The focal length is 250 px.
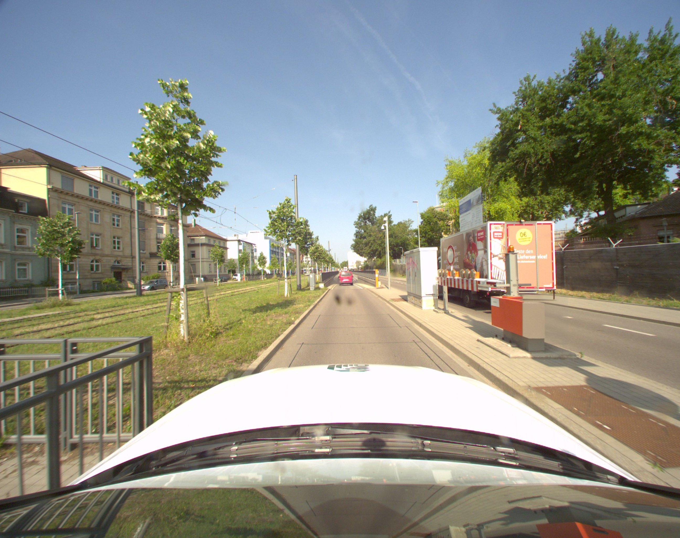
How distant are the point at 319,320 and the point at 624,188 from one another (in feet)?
89.4

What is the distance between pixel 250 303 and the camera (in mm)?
13802

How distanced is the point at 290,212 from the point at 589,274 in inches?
625

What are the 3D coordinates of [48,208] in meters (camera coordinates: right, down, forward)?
(-37.60, -7.31, 32.31)

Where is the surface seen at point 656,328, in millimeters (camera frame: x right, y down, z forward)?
(7755, 1485, 6326)

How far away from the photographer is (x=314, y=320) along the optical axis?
8.18 m

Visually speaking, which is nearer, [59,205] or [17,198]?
[17,198]

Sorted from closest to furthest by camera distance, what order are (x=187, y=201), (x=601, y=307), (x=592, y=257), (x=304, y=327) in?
(x=187, y=201) < (x=304, y=327) < (x=601, y=307) < (x=592, y=257)

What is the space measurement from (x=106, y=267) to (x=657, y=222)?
75008 mm

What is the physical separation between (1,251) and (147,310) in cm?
2974

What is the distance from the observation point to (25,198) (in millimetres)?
30269

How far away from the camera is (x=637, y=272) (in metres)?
10.2

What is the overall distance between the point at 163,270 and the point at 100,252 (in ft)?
53.2

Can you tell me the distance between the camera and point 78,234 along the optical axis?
16563 millimetres

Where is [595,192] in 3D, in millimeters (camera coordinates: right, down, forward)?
(17952, -5298, 18247)

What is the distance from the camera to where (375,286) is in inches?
967

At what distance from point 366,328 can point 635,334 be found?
608 cm

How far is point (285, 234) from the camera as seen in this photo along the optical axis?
48.9 feet

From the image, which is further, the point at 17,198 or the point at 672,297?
the point at 17,198

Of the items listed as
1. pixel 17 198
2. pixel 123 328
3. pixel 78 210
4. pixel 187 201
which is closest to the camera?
pixel 187 201

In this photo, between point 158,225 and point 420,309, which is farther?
point 158,225

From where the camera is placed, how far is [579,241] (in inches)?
1481

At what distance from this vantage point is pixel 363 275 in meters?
40.4
